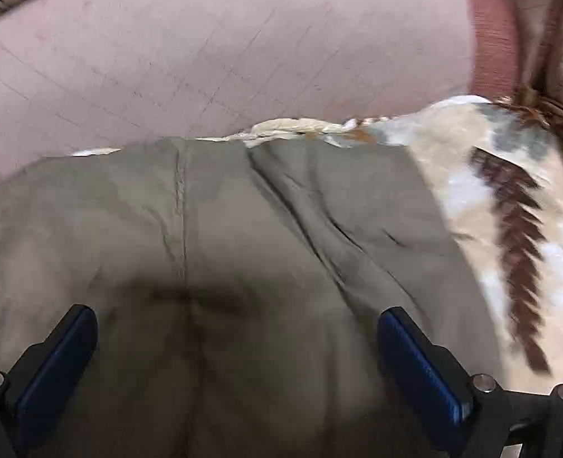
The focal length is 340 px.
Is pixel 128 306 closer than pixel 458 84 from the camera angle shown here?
Yes

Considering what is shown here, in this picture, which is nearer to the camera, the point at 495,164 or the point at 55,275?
the point at 55,275

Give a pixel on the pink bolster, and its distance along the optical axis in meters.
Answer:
[215, 47], 0.276 meters

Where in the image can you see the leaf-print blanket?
(550, 271)

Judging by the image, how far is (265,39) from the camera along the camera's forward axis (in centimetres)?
27.7

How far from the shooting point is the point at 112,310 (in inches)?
4.74

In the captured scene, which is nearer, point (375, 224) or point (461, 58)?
point (375, 224)

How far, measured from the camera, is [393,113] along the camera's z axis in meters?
0.336

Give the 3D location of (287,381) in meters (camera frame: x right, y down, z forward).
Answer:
(0.003, 0.053, 0.113)

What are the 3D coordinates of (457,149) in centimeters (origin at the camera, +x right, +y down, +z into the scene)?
(16.4, -7.0, 28.1)

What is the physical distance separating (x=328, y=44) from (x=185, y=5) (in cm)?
13.8

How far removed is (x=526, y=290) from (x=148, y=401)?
0.237 m

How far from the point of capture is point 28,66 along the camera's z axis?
258 millimetres

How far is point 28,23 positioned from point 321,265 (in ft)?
1.268

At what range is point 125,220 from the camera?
0.138 m

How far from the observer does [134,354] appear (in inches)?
4.38

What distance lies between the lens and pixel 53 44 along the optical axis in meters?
0.255

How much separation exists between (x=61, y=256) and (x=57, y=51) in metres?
0.264

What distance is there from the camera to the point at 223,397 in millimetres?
110
